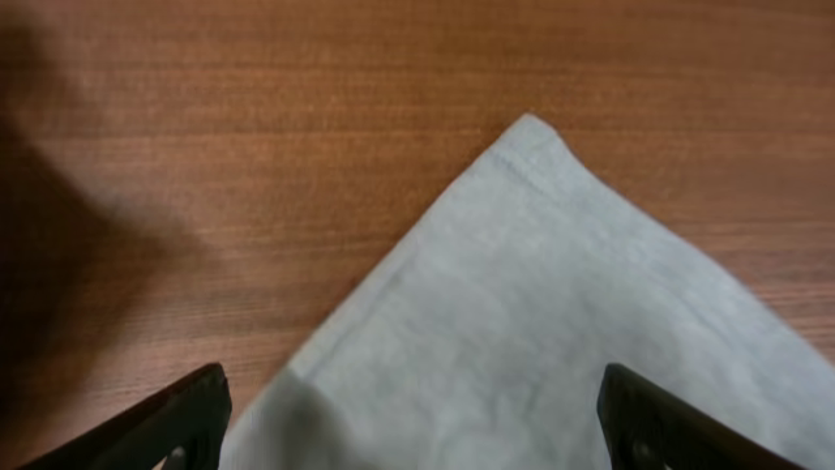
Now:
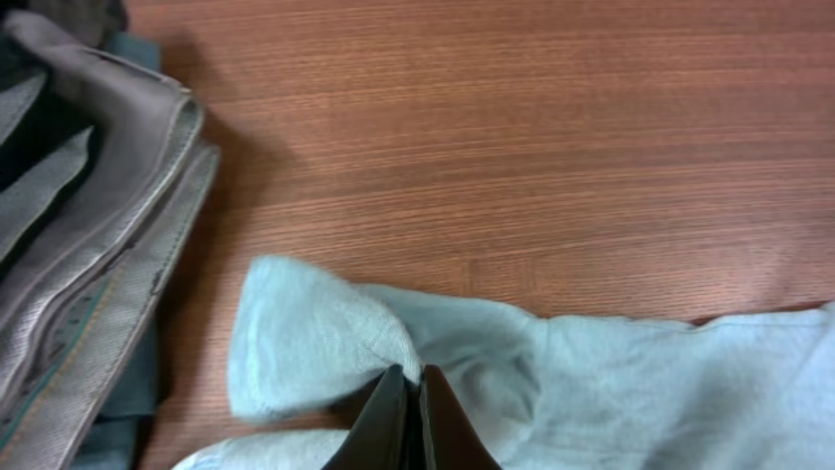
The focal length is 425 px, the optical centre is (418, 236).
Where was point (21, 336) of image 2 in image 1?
out of view
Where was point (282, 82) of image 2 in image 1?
[192, 112]
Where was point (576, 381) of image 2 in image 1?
out of view
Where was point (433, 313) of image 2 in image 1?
out of view
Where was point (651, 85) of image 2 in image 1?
[771, 156]
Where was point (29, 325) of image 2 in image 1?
out of view
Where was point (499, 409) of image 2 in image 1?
out of view
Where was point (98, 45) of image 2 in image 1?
out of view
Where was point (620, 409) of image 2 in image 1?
out of view
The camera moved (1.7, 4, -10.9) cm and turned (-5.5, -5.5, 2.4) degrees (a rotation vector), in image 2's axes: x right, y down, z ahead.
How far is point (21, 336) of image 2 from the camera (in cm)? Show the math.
Same point in image 1: out of view, so can't triangulate
Depth ≈ 14.9 cm
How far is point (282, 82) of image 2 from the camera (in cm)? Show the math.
Same point in image 1: (192, 112)
Lens distortion: small
With the camera's turn undone = (192, 112) rotated by (5.5, 5.5, -2.4) degrees = (230, 82)
Disparity in x = 230 - 282 = -52 px
Pixels from centre = 230 - 418 = -188 px
Depth = (focal length × move right - pixels from centre × move ahead) / disparity = (425 × 1.7 - (-188) × (-10.9)) / (-52) = (722.5 - 2049.2) / (-52) = -1326.7 / (-52) = 25.5 cm
